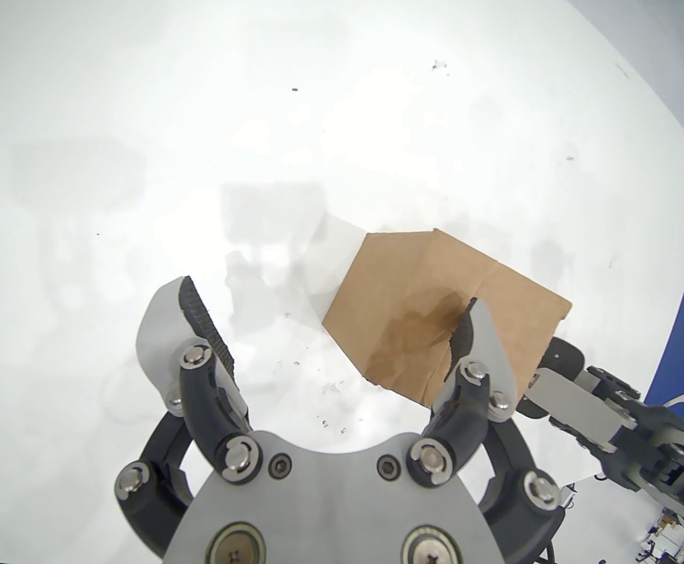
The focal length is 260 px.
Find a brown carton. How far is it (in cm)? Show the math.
Pixel: (407, 288)
Opposite edges: (402, 394), (479, 251)
Apparent span = √((479 - 402)² + (394 - 251)²) = 162 px
True span ≈ 7.6 cm
Distance from the camera = focal length · true span / apparent span = 260 · 7.6 / 162 = 12.2 cm
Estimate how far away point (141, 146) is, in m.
0.137
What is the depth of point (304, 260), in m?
0.181
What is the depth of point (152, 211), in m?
0.146
